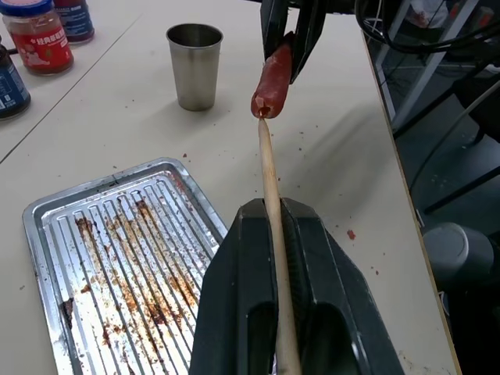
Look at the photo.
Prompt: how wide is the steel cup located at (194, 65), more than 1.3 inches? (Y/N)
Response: Y

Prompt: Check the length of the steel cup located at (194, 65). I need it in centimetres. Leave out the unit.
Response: 9.9

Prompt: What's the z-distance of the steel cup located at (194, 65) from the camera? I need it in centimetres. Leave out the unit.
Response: 33.4

